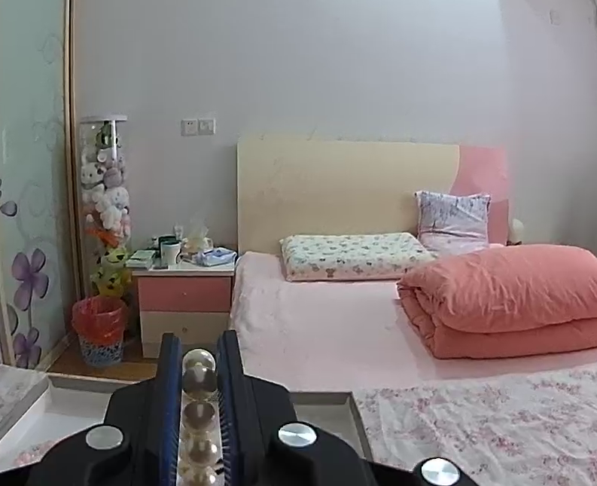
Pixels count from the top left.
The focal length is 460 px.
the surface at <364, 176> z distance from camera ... 7.6 feet
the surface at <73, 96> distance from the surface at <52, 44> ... 1.1 feet
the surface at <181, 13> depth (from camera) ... 7.1 feet
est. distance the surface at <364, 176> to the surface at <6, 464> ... 7.1 feet
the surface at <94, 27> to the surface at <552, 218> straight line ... 9.3 feet
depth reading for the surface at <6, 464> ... 1.0 feet
